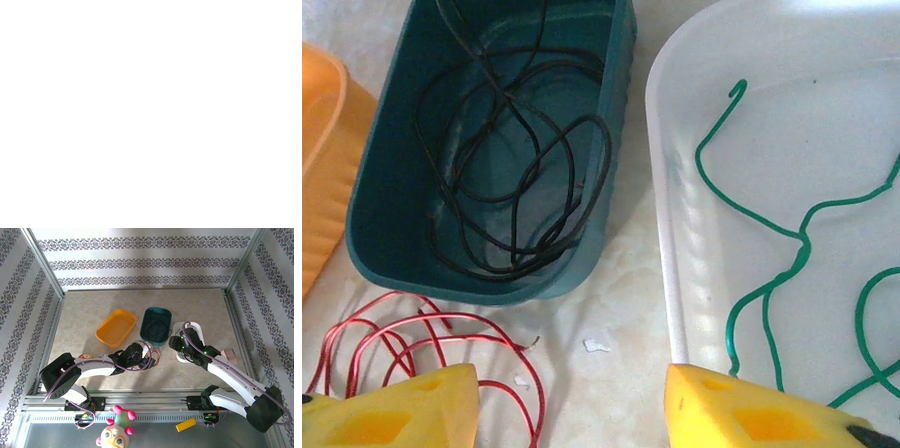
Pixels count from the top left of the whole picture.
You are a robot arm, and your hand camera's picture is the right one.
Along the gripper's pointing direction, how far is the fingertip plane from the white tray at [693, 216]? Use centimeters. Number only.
14.1
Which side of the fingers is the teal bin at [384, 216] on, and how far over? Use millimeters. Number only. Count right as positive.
-122
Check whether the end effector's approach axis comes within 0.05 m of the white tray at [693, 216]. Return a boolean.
false
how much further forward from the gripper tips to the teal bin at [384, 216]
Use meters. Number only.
0.177
